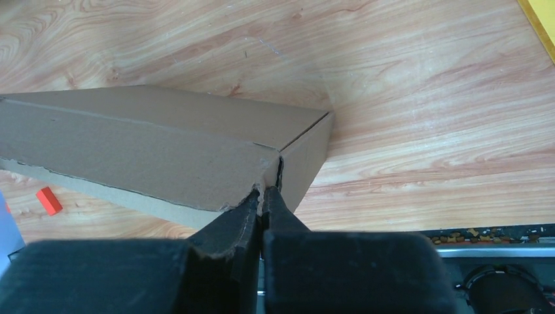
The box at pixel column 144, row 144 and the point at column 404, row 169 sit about 0.26 m from each other.
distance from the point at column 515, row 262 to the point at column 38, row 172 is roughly 0.42 m
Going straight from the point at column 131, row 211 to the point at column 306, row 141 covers 0.39 m.
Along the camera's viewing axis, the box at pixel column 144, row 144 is 0.17 m out.
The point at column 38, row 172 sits 0.17 m from the camera.
